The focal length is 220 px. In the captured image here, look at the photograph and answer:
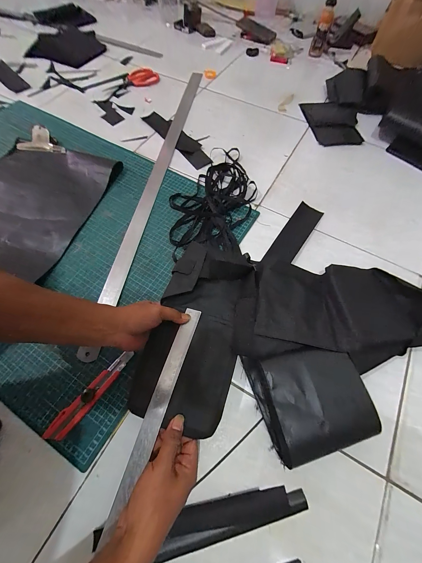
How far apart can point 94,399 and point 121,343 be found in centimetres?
12.4

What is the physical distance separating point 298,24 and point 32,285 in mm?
1671

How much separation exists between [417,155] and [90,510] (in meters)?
1.083

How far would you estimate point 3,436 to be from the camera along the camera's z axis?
35.0 centimetres

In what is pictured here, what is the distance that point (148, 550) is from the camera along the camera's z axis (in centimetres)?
22.0

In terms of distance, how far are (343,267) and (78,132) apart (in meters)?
0.835

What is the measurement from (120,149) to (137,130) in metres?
0.096

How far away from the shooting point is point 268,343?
1.257ft

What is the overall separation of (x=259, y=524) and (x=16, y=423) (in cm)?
40.4

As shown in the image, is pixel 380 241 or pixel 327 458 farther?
pixel 380 241

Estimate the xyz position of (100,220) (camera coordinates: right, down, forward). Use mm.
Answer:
(-269, -148, 532)

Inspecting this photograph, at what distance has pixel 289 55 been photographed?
2.896 ft

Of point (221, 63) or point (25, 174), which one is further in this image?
point (221, 63)

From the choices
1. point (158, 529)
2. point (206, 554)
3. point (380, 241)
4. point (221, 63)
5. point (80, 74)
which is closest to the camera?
point (158, 529)

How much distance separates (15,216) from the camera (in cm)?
52.3

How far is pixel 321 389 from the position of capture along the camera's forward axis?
34.1 centimetres

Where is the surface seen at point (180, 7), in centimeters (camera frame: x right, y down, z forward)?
(-12.8, -115.6, 92.5)

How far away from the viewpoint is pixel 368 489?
33.2 centimetres

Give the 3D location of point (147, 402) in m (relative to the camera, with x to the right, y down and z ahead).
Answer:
(-0.096, 0.183, 0.332)

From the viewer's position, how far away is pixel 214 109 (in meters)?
0.740

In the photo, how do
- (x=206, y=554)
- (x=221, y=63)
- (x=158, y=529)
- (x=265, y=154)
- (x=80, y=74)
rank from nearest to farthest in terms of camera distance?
(x=158, y=529), (x=206, y=554), (x=265, y=154), (x=80, y=74), (x=221, y=63)

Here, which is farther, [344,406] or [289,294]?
[289,294]

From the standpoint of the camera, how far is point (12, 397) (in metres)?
0.373
